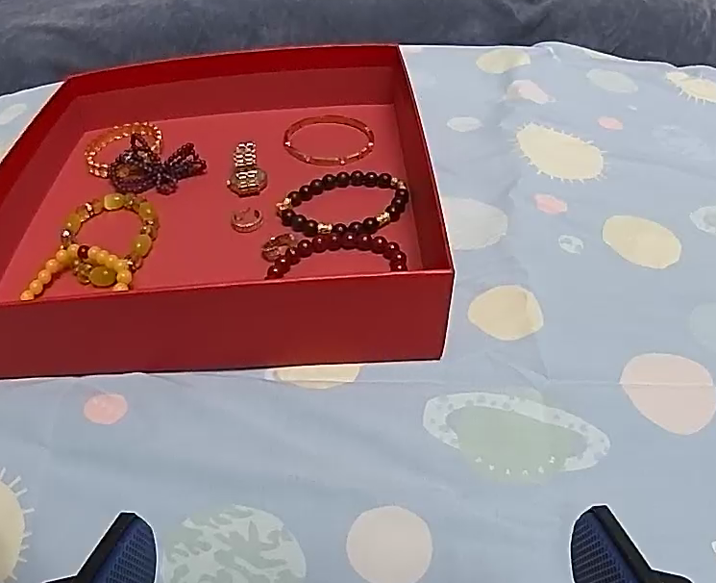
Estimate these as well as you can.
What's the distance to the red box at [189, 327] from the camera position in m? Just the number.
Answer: 0.227
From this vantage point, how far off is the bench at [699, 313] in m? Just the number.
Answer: 0.267
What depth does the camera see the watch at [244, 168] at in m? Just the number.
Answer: 0.340
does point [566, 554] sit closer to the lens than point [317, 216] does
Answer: Yes
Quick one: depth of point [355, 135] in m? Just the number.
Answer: 0.385
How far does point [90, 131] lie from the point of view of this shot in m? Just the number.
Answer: 0.411
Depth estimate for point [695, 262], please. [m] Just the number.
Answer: 0.295
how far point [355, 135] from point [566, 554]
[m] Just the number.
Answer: 0.288
